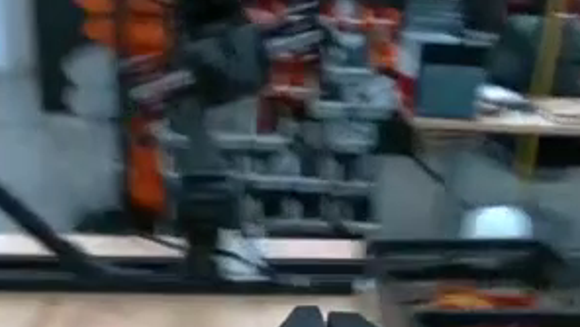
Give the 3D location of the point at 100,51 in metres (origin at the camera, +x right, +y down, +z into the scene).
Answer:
(-0.796, -0.464, 2.671)

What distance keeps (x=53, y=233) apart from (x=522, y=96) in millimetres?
2398

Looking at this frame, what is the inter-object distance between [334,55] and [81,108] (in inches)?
45.27

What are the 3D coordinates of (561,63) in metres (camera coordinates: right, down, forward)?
(1.234, -0.449, 3.005)

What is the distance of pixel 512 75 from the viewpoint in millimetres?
2949

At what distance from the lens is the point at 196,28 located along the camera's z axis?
0.568 m

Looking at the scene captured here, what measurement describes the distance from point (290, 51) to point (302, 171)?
1.840 m

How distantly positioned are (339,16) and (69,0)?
6.332 feet

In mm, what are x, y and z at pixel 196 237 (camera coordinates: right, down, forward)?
(-119, 95, 793)

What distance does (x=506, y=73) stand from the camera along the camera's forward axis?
9.787 feet

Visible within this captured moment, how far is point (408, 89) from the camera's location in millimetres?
2423

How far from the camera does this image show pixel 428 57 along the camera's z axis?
227.2 centimetres

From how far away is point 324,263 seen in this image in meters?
0.861

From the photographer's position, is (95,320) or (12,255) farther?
(12,255)

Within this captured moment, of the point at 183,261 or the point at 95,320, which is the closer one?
the point at 95,320

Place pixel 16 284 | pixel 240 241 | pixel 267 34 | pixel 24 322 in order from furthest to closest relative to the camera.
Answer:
pixel 240 241 → pixel 16 284 → pixel 24 322 → pixel 267 34

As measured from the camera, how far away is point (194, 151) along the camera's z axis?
76.5 centimetres

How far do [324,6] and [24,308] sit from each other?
5.736 ft

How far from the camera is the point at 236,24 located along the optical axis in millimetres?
567

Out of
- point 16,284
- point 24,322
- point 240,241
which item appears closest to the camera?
point 24,322

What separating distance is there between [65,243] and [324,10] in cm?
167.9

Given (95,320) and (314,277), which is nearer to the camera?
(95,320)

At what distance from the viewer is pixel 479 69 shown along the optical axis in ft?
7.534
